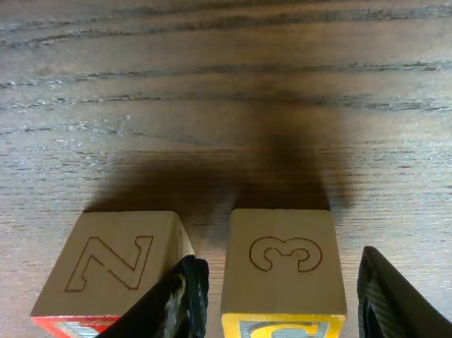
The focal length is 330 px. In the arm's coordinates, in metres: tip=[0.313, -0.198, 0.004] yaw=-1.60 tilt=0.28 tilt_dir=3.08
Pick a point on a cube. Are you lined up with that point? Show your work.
Cube: pixel (283, 301)
Spot straight below the gripper: (268, 232)
Error right in the picture ≈ 0.004 m
Error up in the picture ≈ 0.012 m (measured parallel to the ground, though from here the point appears below the landing spot)
Picture right, in the arm's axes = (cos(yaw), sin(yaw)) = (cos(-1.60), sin(-1.60)) = (-0.029, -1.000)
Picture up, in the arm's axes = (-sin(yaw), cos(yaw)) = (1.000, -0.029)
Move = error right × picture right + error up × picture up = 0.004 × (-0.029, -1.000) + 0.012 × (1.000, -0.029) = (0.012, -0.004) m
Target = tip + move = (0.313, -0.198) + (0.012, -0.004) = (0.325, -0.202) m
Length of the move = √(0.012² + (-0.004)²) = 0.013 m
Lined up (within 0.02 m)? 0.013 < 0.02, so yes
